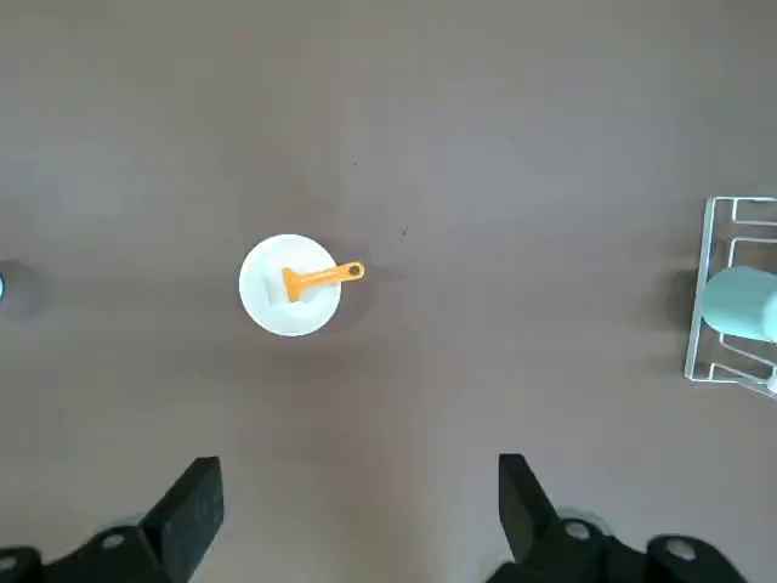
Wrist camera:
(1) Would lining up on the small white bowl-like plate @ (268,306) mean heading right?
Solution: no
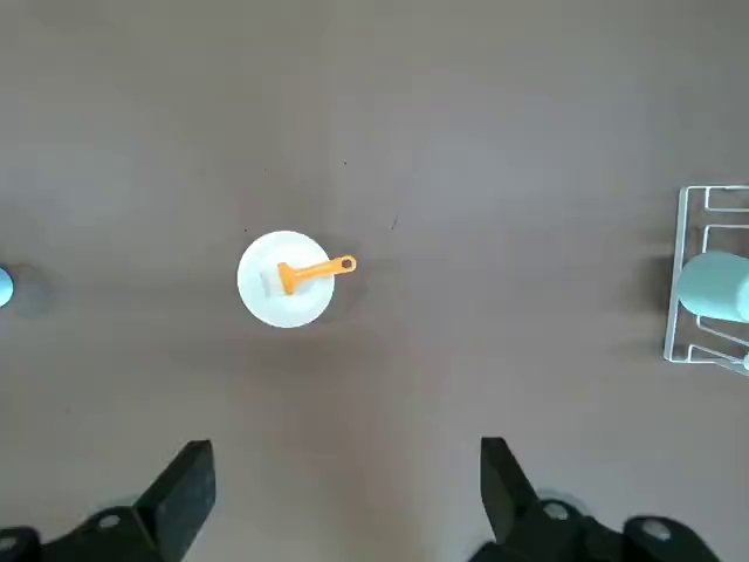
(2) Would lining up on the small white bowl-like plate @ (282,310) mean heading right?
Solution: no
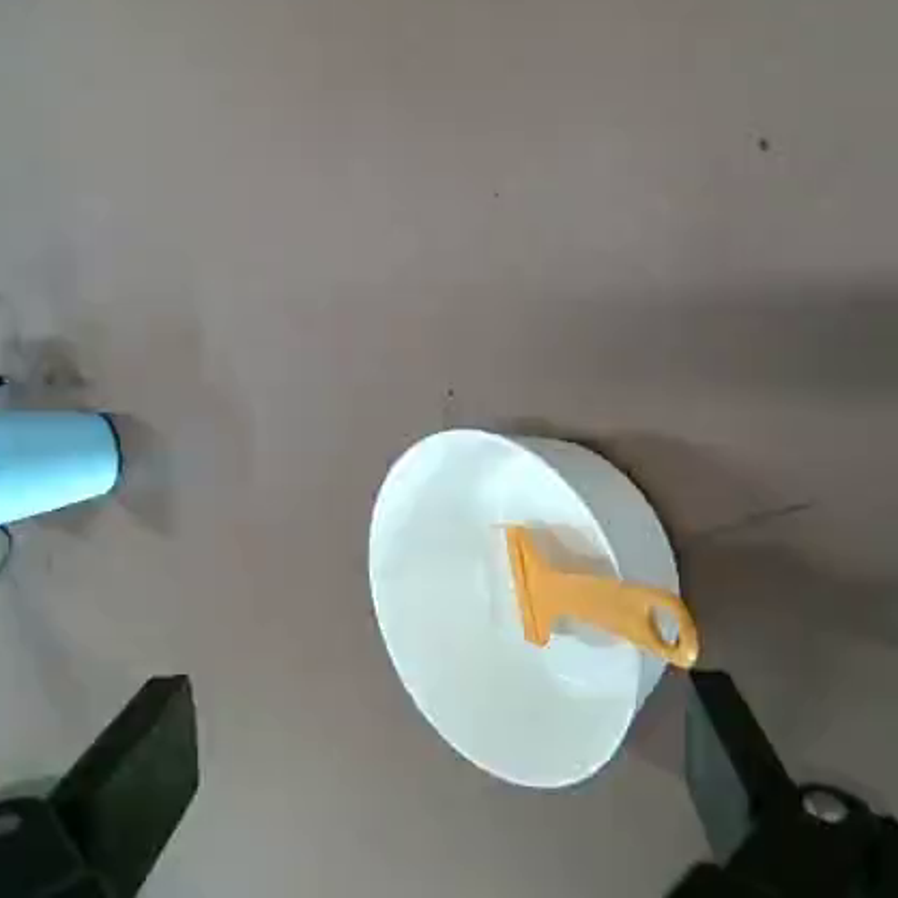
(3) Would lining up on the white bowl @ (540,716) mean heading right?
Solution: yes
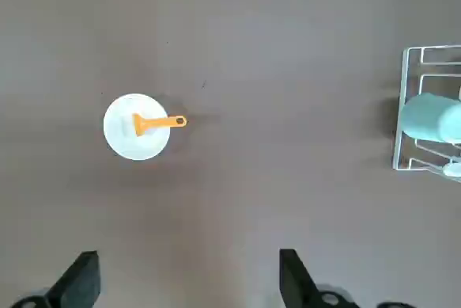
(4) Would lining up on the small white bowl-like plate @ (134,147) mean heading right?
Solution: no
